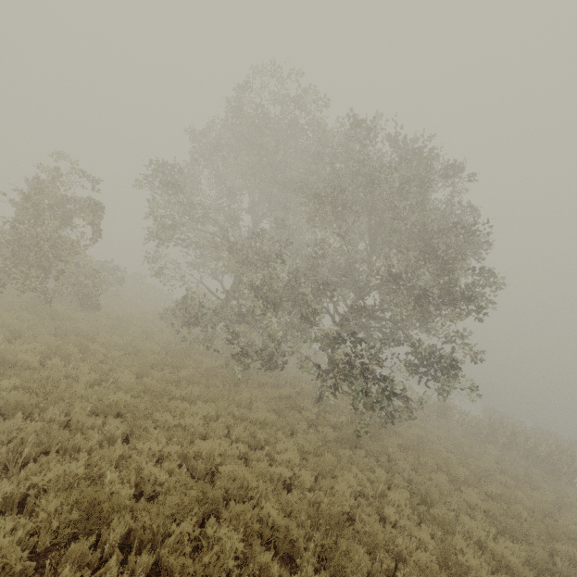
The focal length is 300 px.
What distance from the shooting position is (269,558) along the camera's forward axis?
4.55 metres

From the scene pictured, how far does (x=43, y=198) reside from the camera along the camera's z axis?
1219 cm

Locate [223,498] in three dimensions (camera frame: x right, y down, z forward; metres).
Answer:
(-1.29, 4.21, 5.91)

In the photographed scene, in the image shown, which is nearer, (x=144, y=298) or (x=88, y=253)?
(x=144, y=298)

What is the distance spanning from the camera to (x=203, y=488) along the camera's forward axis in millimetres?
5206

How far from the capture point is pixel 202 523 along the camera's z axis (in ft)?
16.8

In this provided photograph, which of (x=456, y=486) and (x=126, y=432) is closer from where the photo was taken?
(x=126, y=432)

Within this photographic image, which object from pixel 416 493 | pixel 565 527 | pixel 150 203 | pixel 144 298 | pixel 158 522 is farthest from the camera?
pixel 144 298

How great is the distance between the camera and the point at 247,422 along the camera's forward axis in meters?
9.29

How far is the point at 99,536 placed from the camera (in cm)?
425

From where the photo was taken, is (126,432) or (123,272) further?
(123,272)

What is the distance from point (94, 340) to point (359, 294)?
11.3 meters

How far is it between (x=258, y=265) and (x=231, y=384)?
574 cm

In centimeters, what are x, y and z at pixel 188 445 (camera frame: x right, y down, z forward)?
(-222, 349, 658)

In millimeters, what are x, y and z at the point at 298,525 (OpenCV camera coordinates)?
(199, 4516, 5614)

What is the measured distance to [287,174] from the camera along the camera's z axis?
14.4m

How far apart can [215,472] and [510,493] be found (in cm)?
1062

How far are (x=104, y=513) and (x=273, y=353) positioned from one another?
863 centimetres

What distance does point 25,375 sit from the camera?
6.96m

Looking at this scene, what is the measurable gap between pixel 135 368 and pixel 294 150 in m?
12.7

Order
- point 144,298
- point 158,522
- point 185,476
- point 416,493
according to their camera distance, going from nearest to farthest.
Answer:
point 158,522, point 185,476, point 416,493, point 144,298

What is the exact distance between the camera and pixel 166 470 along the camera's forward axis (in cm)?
552

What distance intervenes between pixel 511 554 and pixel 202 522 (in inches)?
293
